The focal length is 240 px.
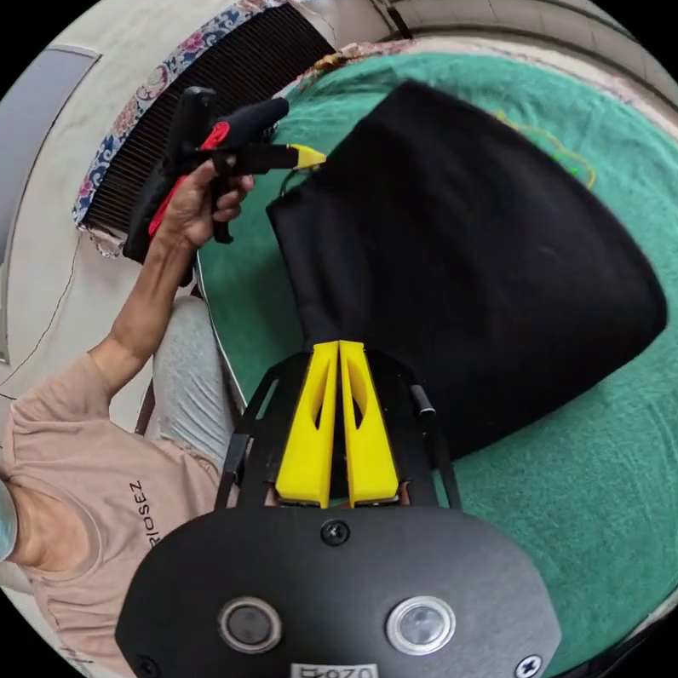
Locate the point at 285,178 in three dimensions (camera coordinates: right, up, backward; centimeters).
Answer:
(-9.9, 29.8, -38.5)

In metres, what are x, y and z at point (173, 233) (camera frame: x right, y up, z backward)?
(-0.206, 0.132, -0.243)

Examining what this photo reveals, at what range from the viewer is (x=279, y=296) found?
30.3 cm

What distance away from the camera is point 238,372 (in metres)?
0.316

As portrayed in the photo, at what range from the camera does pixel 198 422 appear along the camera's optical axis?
0.358 meters

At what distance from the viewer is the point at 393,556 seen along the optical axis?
0.120 feet

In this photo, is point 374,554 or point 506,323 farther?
point 506,323

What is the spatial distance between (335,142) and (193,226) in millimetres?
285

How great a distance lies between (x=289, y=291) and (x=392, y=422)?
0.250 meters

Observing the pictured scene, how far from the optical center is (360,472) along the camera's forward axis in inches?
2.42

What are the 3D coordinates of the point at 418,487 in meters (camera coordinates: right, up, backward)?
(0.022, -0.041, -0.056)

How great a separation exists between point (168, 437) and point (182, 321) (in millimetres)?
212

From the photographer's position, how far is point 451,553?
0.116ft

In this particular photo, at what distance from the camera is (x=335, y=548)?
1.53 inches

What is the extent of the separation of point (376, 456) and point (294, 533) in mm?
33

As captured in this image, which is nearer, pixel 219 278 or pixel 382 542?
pixel 382 542

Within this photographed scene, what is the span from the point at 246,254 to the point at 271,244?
6.3cm

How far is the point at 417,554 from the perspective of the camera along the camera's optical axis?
3.6 cm

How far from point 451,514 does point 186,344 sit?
1.404 feet

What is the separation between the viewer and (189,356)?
359mm

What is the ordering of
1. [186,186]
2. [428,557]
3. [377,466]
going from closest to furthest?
[428,557]
[377,466]
[186,186]

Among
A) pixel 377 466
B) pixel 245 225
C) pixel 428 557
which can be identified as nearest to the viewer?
pixel 428 557

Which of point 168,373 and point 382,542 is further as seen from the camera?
point 168,373
